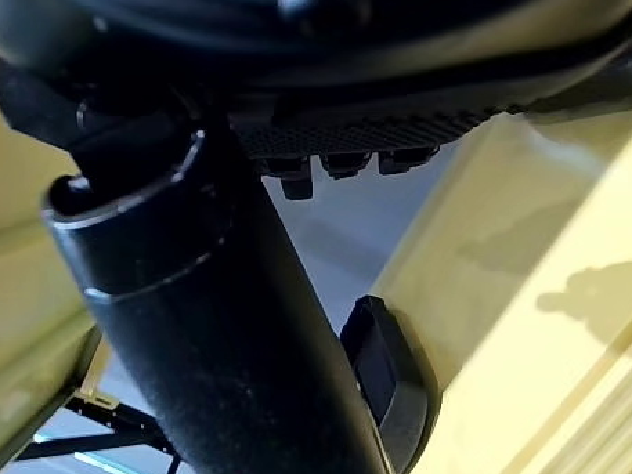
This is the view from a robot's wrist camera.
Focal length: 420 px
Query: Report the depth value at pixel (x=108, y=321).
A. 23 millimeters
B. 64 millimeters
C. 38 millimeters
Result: B. 64 millimeters
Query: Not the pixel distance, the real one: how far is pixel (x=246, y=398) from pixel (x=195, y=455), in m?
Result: 0.017 meters
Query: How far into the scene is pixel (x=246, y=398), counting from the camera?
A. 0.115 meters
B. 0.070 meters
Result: B. 0.070 meters
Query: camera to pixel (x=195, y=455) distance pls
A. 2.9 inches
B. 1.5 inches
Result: A. 2.9 inches
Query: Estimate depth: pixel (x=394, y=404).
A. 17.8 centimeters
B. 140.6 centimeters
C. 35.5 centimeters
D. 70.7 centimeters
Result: C. 35.5 centimeters
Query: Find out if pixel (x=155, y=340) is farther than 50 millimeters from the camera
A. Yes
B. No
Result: A. Yes
